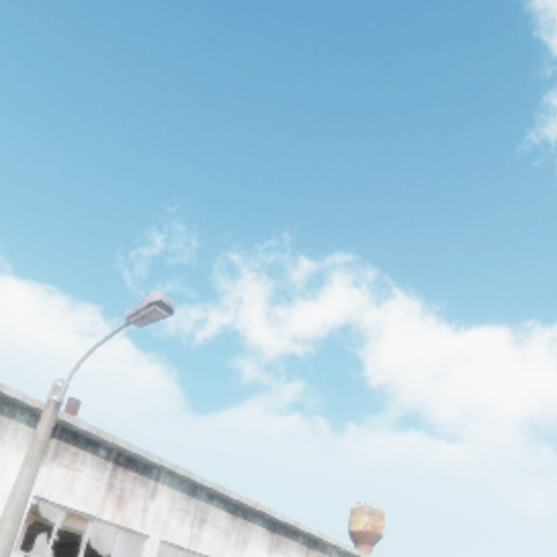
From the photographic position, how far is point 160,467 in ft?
63.3

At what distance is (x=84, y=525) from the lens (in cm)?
2044

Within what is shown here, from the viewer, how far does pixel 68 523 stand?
2007cm

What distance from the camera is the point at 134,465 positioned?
1889cm

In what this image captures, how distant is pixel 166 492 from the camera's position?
63.8 ft

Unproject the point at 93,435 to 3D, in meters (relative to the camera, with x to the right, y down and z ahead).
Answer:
(-4.75, 4.30, 17.81)

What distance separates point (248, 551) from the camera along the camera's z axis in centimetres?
2125

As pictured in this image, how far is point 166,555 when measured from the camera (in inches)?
878

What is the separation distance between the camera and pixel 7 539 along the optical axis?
1109cm

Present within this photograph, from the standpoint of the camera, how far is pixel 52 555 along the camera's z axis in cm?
3471
